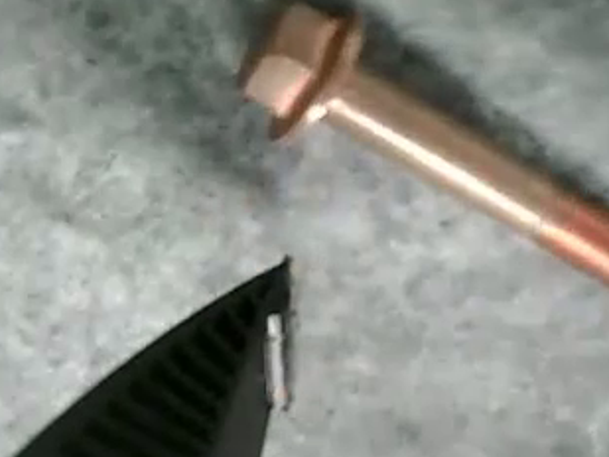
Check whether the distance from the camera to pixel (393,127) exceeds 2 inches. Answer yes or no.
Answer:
Yes
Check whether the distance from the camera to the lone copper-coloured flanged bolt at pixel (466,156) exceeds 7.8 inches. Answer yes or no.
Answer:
No
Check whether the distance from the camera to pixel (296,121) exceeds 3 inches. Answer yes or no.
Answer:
Yes
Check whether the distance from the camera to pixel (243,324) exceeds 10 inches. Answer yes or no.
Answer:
No
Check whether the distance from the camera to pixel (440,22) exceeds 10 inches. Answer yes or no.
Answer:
No
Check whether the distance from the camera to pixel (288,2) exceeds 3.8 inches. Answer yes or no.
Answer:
Yes
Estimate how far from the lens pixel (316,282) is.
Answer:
5.7 inches
